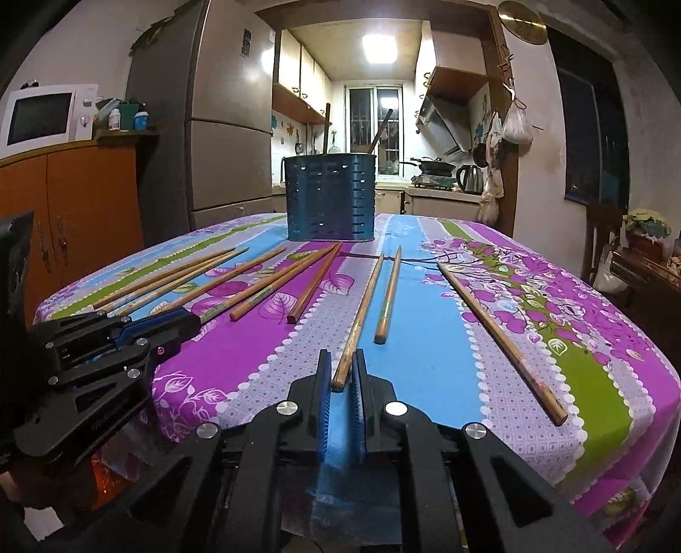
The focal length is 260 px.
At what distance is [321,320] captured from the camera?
177 mm

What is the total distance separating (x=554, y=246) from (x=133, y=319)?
1747 millimetres

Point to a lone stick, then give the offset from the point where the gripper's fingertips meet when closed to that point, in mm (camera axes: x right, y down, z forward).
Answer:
[498,340], offset (102, -3, 15)

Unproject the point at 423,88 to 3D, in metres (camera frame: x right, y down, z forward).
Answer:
(0.705, -1.684, 1.637)

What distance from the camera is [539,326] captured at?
0.508 feet

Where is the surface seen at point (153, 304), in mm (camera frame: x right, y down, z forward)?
(-175, 14, 202)

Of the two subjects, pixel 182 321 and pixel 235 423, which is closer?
pixel 235 423

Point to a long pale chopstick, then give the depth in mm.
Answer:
[362,315], 178 mm

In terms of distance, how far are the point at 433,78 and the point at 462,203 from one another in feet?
3.183

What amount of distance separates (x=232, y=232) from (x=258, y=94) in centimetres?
94.2

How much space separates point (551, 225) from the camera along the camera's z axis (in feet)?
3.585

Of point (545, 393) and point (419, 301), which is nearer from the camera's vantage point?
point (545, 393)

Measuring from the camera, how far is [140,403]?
83 millimetres

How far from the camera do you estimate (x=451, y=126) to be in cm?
170.7

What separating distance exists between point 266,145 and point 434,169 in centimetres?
142.0

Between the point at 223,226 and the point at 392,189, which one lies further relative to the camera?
the point at 392,189

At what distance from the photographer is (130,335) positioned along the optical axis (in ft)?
0.370

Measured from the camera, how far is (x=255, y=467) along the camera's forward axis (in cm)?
5.4

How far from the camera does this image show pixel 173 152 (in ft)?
2.393
